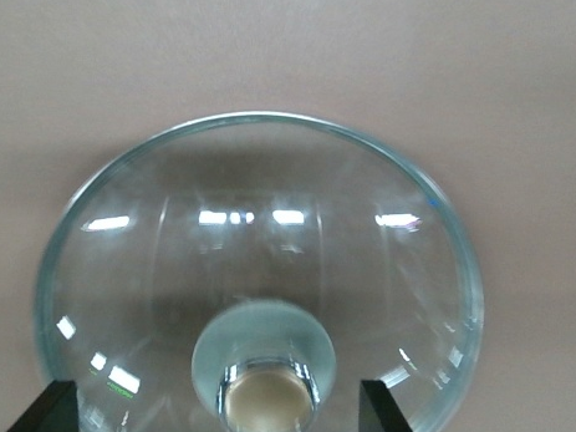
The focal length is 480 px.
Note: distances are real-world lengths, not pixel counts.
straight-line distance point [561, 24] to point [100, 407] ... 12.3 inches.
depth reading for point [370, 321] ... 10.6 inches.
point [465, 54] camera range ... 9.2 inches.
spatial distance point [244, 248] to point [388, 54] ... 4.7 inches.
point [388, 54] distance from lens ... 9.1 inches.
point [535, 164] distance to camera ... 10.0 inches.
estimated 3D distance, point [370, 321] to point [535, 164] ... 4.6 inches.
